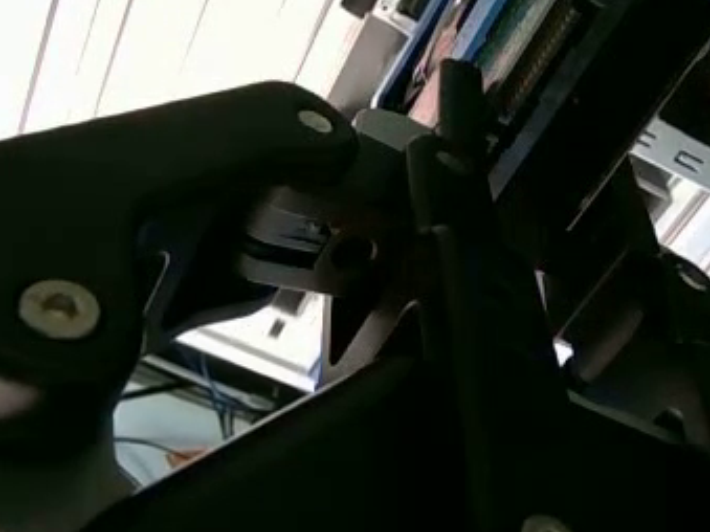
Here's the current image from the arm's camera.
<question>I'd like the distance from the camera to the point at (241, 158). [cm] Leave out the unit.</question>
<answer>10.0</answer>
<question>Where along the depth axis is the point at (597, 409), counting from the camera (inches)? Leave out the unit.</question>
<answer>3.6</answer>
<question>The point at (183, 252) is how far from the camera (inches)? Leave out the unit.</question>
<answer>4.0</answer>
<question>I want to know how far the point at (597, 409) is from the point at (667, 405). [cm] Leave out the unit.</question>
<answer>1.4</answer>
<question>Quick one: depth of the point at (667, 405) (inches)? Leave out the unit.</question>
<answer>3.9</answer>
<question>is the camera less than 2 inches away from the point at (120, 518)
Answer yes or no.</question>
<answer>No</answer>
